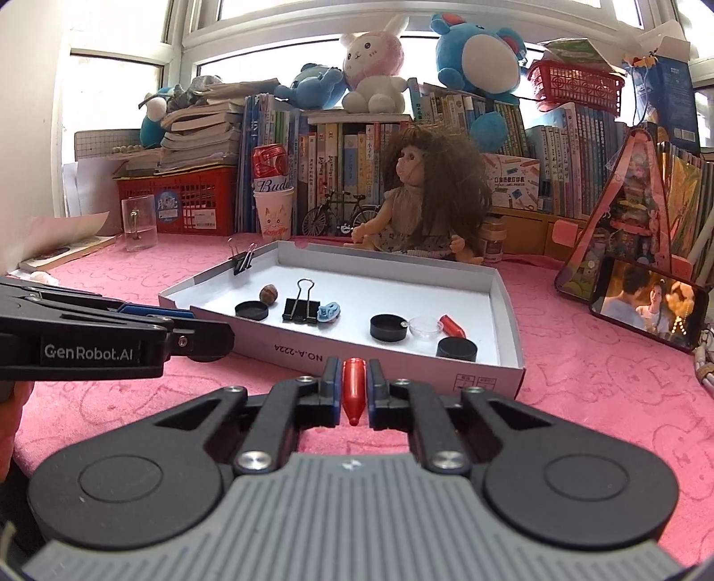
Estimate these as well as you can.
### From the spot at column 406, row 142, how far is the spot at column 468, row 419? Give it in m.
Around 0.479 meters

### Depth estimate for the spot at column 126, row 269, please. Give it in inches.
Around 17.2 inches

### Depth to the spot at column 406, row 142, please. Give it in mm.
Around 480 millimeters

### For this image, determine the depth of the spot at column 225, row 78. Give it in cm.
Around 80.0 centimeters

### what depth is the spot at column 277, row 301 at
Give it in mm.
Around 347 millimeters

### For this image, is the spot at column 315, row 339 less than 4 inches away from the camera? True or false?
False

